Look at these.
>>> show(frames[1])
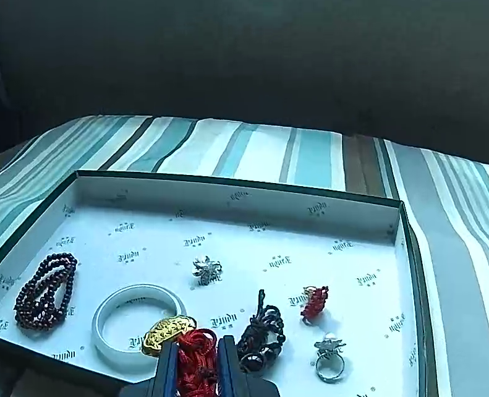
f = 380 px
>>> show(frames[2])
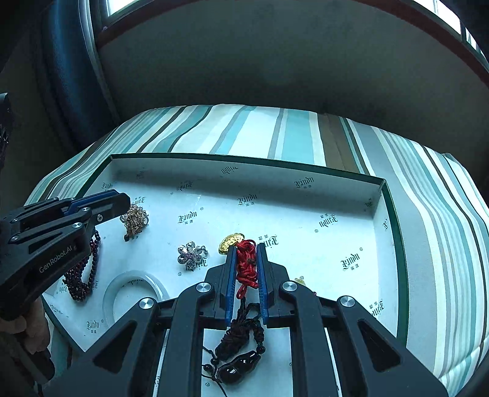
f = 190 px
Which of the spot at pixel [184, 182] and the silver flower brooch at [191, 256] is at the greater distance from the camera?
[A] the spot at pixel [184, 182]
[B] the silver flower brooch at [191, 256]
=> [A] the spot at pixel [184, 182]
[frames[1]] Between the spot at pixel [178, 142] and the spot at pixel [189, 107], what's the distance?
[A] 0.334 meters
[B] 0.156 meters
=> [A] 0.334 meters
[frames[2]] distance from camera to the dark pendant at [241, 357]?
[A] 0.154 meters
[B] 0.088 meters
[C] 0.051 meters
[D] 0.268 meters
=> [B] 0.088 meters
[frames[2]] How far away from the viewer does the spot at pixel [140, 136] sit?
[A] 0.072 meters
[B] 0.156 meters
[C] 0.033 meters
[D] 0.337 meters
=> [D] 0.337 meters
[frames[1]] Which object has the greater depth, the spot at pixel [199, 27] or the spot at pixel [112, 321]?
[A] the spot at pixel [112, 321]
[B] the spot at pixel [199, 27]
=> [B] the spot at pixel [199, 27]
